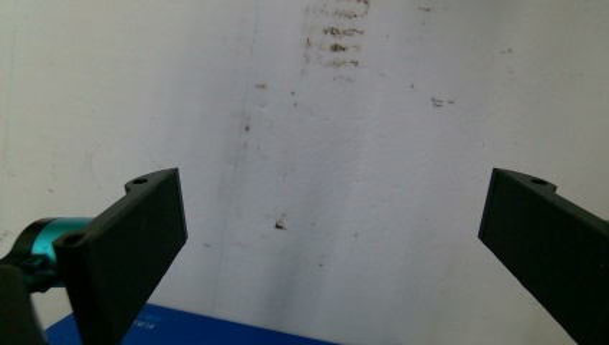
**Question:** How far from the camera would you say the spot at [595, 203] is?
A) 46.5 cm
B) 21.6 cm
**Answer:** B)

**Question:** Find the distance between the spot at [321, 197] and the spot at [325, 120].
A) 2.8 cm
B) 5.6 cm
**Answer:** B)

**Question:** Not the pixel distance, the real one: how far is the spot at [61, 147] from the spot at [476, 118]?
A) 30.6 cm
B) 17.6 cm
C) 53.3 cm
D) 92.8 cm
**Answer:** A)

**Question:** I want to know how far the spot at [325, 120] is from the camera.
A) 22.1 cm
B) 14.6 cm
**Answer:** A)

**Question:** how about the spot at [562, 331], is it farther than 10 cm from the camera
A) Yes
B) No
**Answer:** A)

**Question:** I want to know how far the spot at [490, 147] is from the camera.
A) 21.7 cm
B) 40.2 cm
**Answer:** A)

